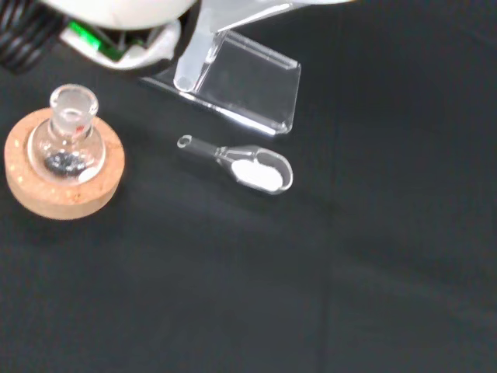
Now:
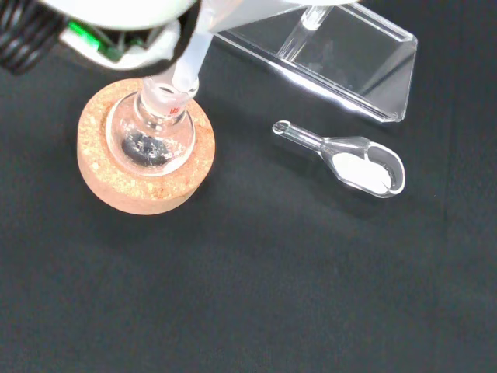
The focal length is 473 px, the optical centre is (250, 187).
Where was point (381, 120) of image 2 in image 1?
[272, 132]
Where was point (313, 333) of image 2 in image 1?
[220, 307]
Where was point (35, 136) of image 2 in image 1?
out of view
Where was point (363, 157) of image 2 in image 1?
[253, 161]
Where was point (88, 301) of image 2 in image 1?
[20, 292]
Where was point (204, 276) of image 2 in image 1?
[122, 266]
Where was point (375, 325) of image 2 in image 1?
[274, 297]
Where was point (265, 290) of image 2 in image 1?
[176, 274]
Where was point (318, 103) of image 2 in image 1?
[218, 121]
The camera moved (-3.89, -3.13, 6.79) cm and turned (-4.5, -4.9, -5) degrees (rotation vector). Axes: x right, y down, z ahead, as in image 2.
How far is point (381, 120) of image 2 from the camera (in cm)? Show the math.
Match in image 1: (272, 132)
Lens distortion: small
Without the rotation = (272, 132) rotated by (4.5, 4.9, 5) degrees = (320, 97)
Parallax in x = 320 − 381 = -61 px
Pixels from centre = 320 − 250 = 70 px
Depth = (focal length × move right − pixels from centre × move ahead) ÷ parallax = (473 × (-3.89) − 70 × 6.79) ÷ (-61) = (-1839.97 − 475.3) ÷ (-61) = -2315.27 ÷ (-61) = 38.0 cm
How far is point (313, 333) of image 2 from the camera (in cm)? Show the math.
Match in image 1: (220, 307)
Lens distortion: small
Without the rotation = (220, 307) rotated by (4.5, 4.9, 5) degrees = (252, 267)
Parallax in y = 267 − 333 = -66 px
Pixels from centre = 267 − 187 = 80 px
Depth = (focal length × move down − pixels from centre × move ahead) ÷ parallax = (473 × (-3.13) − 80 × 6.79) ÷ (-66) = (-1480.49 − 543.2) ÷ (-66) = -2023.69 ÷ (-66) = 30.7 cm
